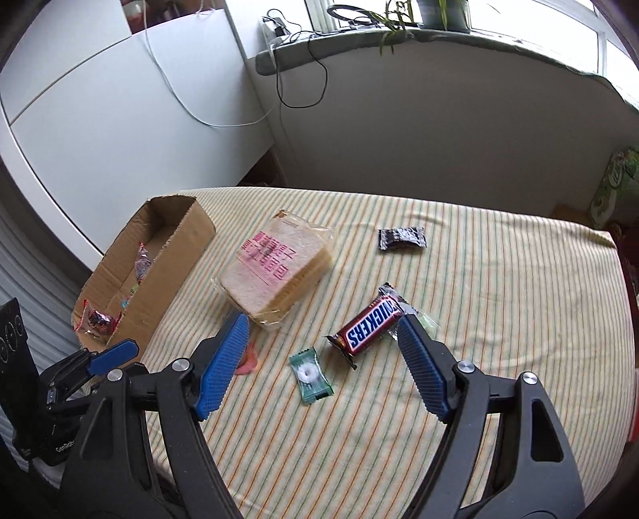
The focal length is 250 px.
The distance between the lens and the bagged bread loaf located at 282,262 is 0.222 m.
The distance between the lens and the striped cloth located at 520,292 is 0.183 m.
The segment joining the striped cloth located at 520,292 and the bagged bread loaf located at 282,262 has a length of 0.239 m.
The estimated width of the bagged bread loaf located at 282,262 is 0.106 m.
